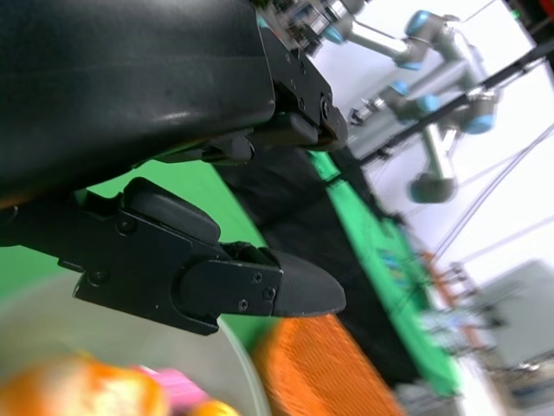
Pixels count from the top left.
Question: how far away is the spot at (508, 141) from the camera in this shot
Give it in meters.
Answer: about 1.556 m

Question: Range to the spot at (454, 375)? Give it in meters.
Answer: about 0.931 m

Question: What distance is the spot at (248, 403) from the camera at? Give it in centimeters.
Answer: about 24.5 cm

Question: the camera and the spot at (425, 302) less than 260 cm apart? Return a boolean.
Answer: true

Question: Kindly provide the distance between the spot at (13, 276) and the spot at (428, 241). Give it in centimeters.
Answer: about 183.9 cm

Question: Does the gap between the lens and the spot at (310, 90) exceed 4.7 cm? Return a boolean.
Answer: true

